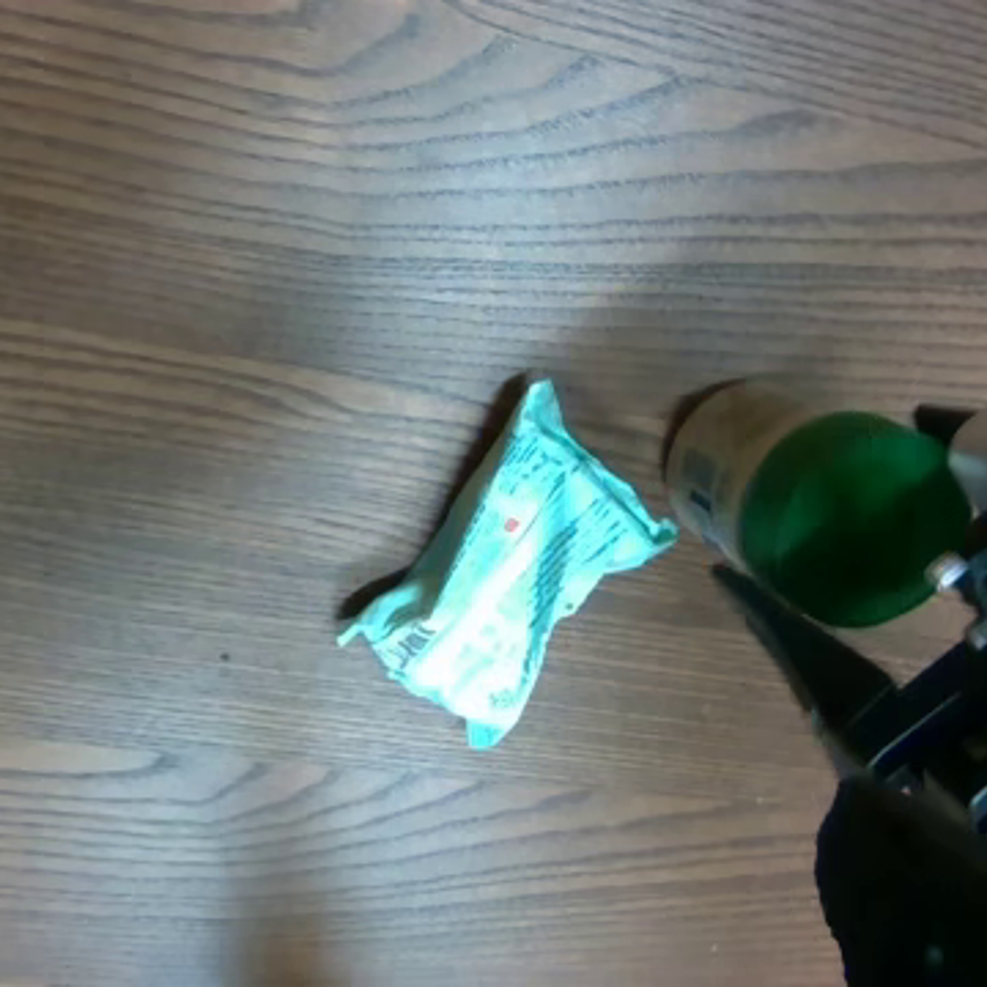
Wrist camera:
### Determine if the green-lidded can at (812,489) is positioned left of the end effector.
Nope.

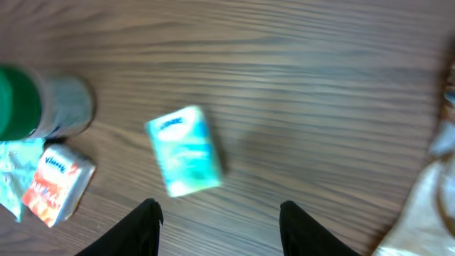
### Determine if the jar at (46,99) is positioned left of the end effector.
Yep.

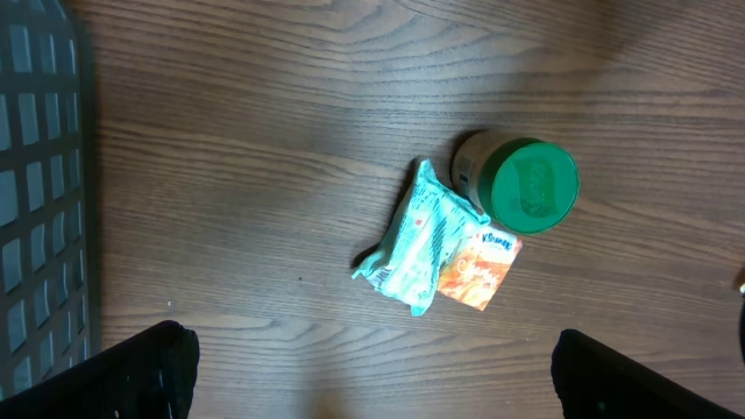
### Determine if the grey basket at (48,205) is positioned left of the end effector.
Yep.

